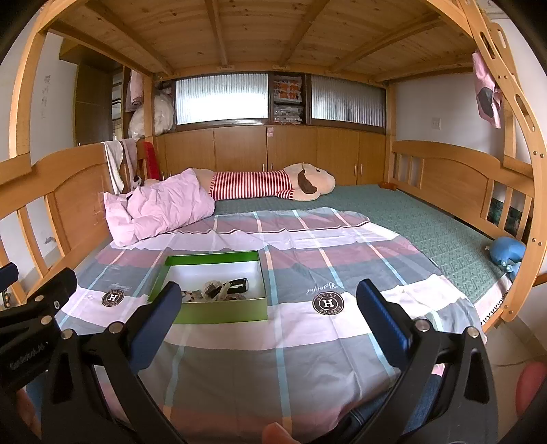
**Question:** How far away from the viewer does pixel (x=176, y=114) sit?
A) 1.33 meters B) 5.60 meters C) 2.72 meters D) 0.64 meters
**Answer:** A

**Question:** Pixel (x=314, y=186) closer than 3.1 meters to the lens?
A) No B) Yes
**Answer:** B

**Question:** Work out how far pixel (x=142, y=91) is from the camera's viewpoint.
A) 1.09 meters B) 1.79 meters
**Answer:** A

